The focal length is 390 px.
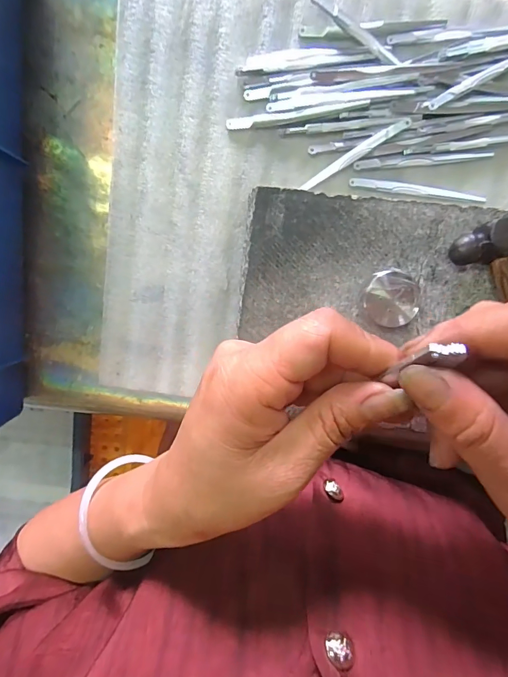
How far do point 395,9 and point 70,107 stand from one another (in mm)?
248

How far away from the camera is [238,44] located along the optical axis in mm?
291

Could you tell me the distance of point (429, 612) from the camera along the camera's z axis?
0.183 m

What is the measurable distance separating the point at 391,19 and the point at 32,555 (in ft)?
1.450

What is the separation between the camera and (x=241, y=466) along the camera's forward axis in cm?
14.8

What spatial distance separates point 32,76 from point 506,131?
0.355 meters

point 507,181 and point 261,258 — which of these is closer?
point 261,258

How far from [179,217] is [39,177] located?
11.3 cm

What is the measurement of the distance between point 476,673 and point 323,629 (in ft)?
0.209

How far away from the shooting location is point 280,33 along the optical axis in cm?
28.8

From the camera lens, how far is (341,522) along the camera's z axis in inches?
8.69

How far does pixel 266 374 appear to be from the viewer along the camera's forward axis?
0.141 metres

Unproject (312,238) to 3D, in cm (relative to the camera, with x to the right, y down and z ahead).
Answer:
(3.8, -6.4, 25.3)

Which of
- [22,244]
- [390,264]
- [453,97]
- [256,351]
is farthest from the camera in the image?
[22,244]

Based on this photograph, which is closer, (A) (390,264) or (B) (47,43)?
(A) (390,264)

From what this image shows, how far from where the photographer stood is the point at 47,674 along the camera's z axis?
175mm

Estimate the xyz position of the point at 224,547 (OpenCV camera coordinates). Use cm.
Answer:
(-1.6, 11.4, 21.2)

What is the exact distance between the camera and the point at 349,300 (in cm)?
25.7

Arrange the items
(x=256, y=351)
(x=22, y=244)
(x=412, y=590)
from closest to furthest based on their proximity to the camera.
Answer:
(x=256, y=351) → (x=412, y=590) → (x=22, y=244)

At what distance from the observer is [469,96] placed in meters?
0.283

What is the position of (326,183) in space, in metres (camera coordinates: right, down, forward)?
(0.055, -0.117, 0.298)

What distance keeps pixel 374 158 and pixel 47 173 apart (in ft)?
0.822

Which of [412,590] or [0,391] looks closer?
[412,590]
